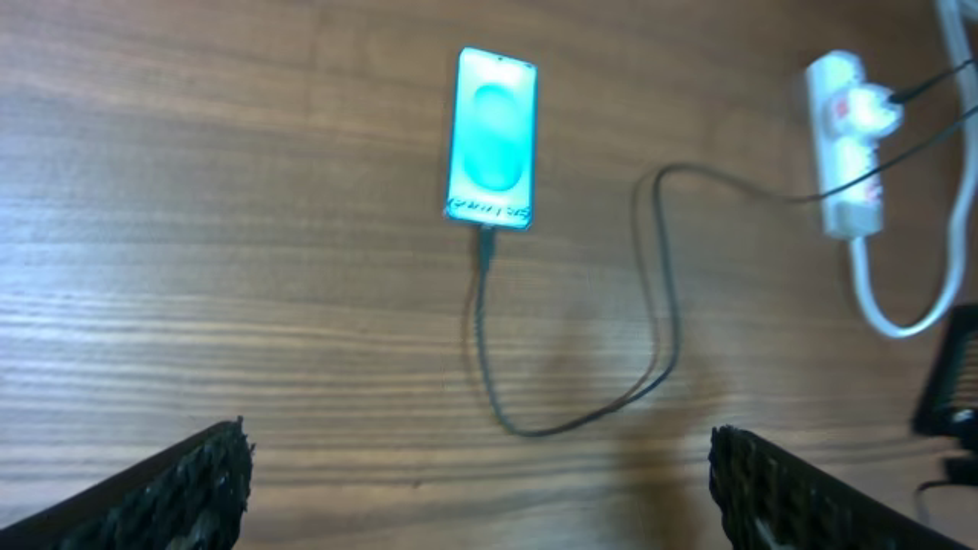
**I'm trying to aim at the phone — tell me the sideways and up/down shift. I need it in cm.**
0.3 cm right / 0.4 cm up.

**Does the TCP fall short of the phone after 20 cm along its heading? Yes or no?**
Yes.

